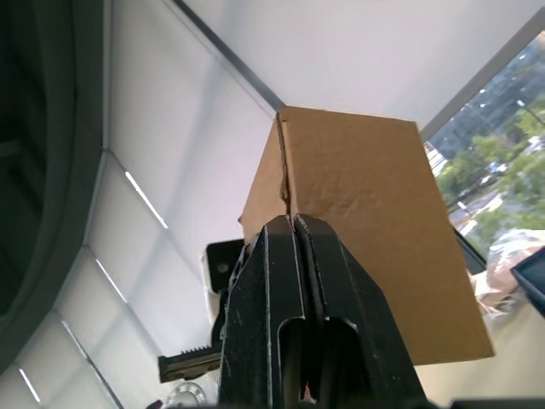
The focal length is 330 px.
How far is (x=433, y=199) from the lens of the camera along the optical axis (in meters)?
0.127

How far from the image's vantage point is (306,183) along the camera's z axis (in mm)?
115

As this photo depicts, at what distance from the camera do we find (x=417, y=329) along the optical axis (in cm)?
10.3

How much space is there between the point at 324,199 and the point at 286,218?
0.027 meters

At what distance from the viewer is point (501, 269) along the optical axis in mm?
483

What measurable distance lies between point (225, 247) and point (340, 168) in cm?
15.2

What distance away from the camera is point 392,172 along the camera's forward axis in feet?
0.418

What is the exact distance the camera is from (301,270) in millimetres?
71

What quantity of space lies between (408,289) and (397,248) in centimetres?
1.4

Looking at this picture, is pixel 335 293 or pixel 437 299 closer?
pixel 335 293

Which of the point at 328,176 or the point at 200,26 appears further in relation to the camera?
the point at 200,26

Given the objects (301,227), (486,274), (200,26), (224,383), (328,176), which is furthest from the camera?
(200,26)

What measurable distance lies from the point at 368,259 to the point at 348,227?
0.040 feet

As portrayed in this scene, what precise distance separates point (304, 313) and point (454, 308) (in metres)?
0.071

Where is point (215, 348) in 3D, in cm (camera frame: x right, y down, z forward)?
(-3.3, 7.8, 18.1)

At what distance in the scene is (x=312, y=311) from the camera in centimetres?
6.5

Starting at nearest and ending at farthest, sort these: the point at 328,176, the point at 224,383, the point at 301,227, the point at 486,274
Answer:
the point at 224,383 < the point at 301,227 < the point at 328,176 < the point at 486,274

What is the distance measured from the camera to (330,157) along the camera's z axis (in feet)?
0.400

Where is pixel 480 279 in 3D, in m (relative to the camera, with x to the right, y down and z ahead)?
(0.315, 0.114, 0.515)

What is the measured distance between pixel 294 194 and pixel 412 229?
0.044 metres

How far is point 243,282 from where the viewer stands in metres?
0.071

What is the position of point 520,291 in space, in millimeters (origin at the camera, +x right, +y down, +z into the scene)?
(327, 116, 447)

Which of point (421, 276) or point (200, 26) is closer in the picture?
point (421, 276)
